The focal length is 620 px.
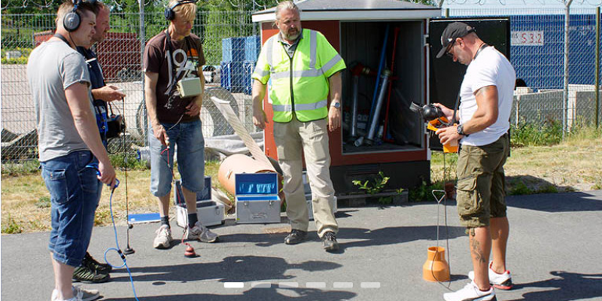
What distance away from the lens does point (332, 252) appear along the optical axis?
5.46 meters

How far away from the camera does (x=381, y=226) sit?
6285mm

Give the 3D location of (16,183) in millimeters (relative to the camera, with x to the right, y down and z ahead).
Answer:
(-3973, 468, 8641)

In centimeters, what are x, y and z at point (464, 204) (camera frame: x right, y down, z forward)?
(110, 36, 416)

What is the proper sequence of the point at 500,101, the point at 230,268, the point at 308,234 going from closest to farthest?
the point at 500,101, the point at 230,268, the point at 308,234

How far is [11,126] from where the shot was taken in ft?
32.7

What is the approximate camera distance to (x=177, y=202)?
6484 millimetres

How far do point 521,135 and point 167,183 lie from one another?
7.65 metres

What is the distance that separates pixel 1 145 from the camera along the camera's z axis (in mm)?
9562

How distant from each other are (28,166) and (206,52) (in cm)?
328

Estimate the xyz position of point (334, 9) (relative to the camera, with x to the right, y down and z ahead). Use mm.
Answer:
(374, -1576, 6898)

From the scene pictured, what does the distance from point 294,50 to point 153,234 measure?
230cm

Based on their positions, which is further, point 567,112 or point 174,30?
point 567,112

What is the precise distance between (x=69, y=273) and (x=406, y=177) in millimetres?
4376

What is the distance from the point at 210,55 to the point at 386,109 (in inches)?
141

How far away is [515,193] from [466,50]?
12.8ft

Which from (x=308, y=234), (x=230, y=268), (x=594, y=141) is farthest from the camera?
(x=594, y=141)

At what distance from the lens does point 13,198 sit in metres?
7.70

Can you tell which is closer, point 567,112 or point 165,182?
point 165,182

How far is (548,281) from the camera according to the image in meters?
4.66

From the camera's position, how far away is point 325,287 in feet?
15.2

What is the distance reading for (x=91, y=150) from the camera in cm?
382
